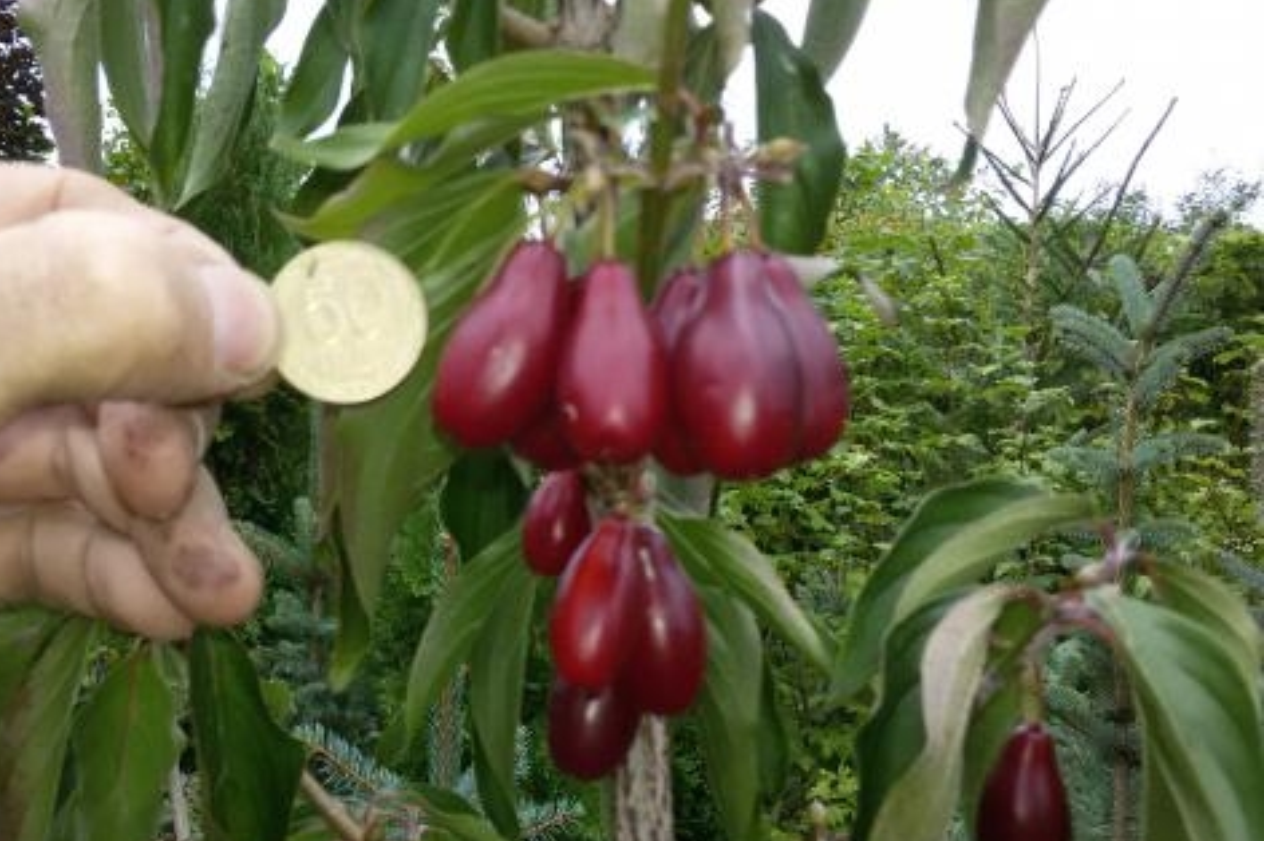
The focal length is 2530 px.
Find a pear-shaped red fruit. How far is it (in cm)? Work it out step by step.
Position in the image: (504, 349)
Opposite edges: (464, 445), (550, 245)
Span in pixels = √((550 - 464)² + (445 - 245)²) = 218 px
Real span ≈ 3.0 cm
Depth = focal length × real span / span in pixels = 2530 × 3.0 / 218 = 34.8 cm
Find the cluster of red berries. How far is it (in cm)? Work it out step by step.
Position in the image: (611, 419)
Opposite edges: (585, 778), (676, 274)
Span in pixels = √((676 - 585)² + (778 - 274)²) = 512 px
Real span ≈ 7.0 cm
Depth = focal length × real span / span in pixels = 2530 × 7.0 / 512 = 34.6 cm
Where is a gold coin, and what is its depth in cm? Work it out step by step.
Position in the image: (349, 322)
Opposite edges: (341, 242), (354, 403)
Span in pixels = √((354 - 341)² + (403 - 242)²) = 162 px
Real span ≈ 2.4 cm
Depth = focal length × real span / span in pixels = 2530 × 2.4 / 162 = 37.5 cm
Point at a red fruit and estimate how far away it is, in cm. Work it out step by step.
Position in the image: (756, 370)
Opposite edges: (751, 253), (761, 475)
Span in pixels = √((761 - 751)² + (475 - 253)²) = 222 px
Real span ≈ 3.0 cm
Depth = focal length × real span / span in pixels = 2530 × 3.0 / 222 = 34.2 cm
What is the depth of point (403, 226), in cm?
37.7
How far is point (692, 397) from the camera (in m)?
0.343
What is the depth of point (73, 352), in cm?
37.0
